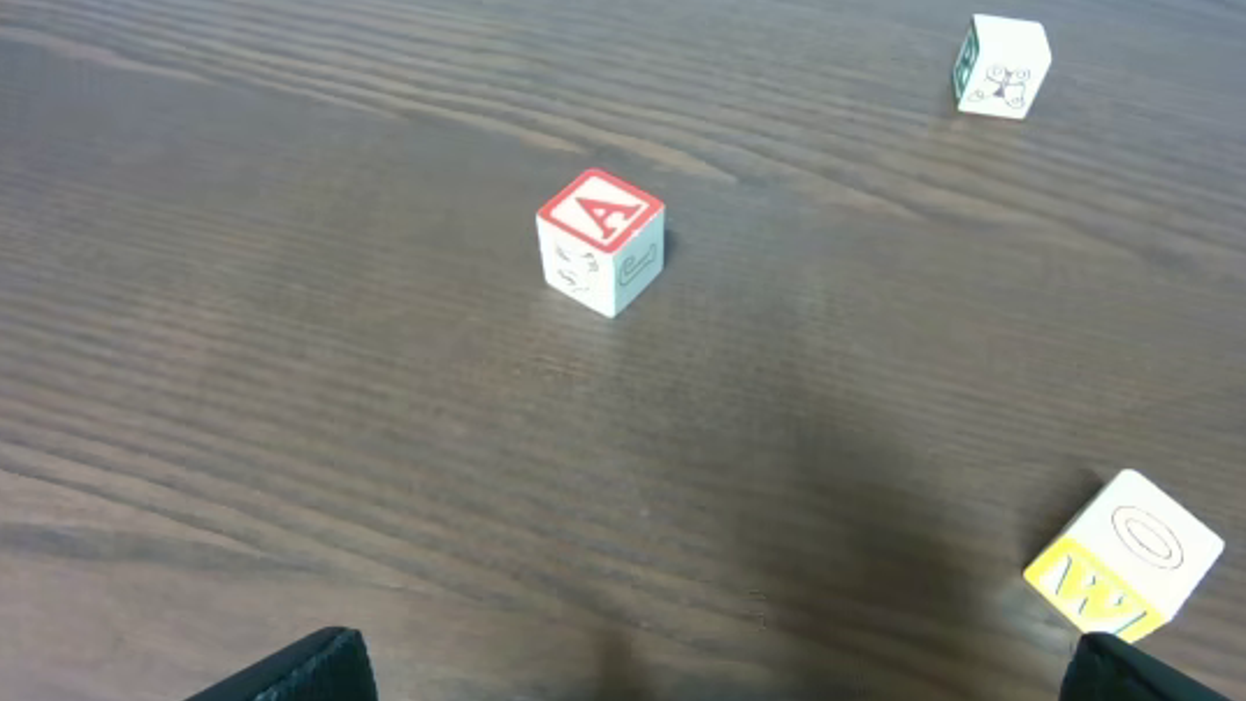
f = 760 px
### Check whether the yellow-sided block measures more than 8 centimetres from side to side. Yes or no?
No

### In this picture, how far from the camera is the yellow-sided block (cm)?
Approximately 18.3 centimetres

